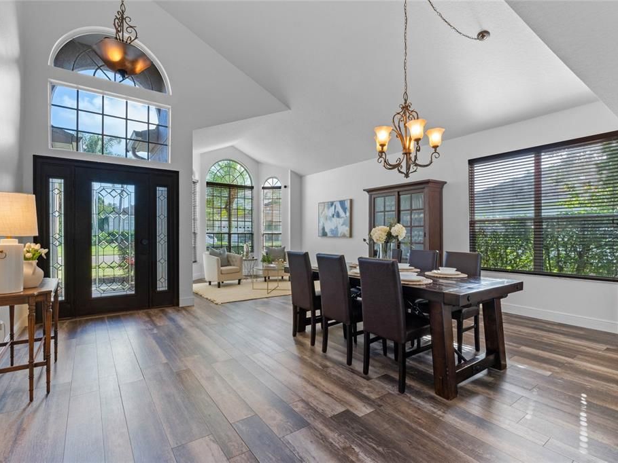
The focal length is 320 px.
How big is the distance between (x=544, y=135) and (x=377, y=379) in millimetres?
3800

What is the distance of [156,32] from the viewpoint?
461cm

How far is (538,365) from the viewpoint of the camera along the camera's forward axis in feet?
8.95

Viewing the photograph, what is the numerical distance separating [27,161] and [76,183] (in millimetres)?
534

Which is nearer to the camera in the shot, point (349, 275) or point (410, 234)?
point (349, 275)

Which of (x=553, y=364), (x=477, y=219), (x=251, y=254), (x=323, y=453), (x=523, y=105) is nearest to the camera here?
(x=323, y=453)

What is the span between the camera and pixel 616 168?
361 cm

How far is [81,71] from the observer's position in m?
4.22

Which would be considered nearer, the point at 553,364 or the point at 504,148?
the point at 553,364

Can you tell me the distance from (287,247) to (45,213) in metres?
5.21

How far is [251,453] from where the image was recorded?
1621 mm

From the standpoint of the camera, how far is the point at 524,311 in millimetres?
4310

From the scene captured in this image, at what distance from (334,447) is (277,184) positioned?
7.35 meters

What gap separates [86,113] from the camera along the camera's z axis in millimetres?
4251

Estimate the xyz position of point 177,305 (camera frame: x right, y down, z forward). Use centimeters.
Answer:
(-202, 113, 480)

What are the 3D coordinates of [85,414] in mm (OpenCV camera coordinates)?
(-1399, 1145, 1952)

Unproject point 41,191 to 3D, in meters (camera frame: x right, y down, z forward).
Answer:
(-3.35, -0.50, 3.90)

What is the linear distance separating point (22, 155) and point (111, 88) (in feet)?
4.65

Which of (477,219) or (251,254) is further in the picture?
(251,254)

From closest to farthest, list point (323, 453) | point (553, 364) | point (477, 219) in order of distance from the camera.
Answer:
point (323, 453), point (553, 364), point (477, 219)

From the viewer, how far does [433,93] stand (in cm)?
429

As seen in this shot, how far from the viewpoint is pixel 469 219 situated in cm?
487

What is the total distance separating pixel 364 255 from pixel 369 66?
12.1ft
